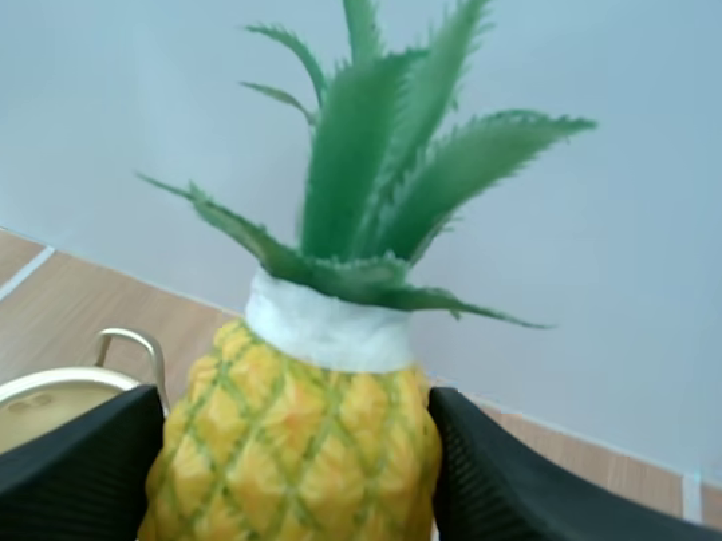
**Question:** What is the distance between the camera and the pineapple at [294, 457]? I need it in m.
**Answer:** 0.085 meters, roughly.

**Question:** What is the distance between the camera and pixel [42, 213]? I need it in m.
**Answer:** 0.494 meters, roughly.

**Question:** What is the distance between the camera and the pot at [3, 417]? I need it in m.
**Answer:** 0.332 meters, roughly.

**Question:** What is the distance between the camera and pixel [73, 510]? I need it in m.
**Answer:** 0.083 meters, roughly.

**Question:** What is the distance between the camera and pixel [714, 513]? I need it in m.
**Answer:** 0.378 meters, roughly.

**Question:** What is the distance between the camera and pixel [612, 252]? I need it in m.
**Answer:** 0.276 meters, roughly.

